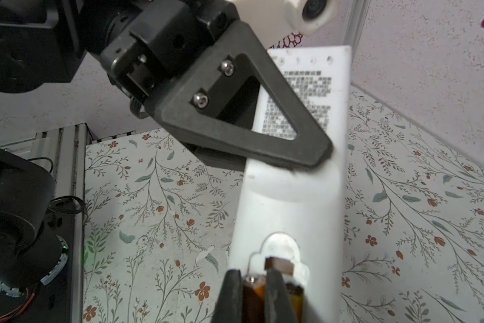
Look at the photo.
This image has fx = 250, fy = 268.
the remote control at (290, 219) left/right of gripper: right
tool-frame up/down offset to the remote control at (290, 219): 0.010 metres up
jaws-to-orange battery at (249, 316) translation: 0.000 metres to the left, 0.000 metres down, 0.010 metres back
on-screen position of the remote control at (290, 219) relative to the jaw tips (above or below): above
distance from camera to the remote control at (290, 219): 0.109 metres
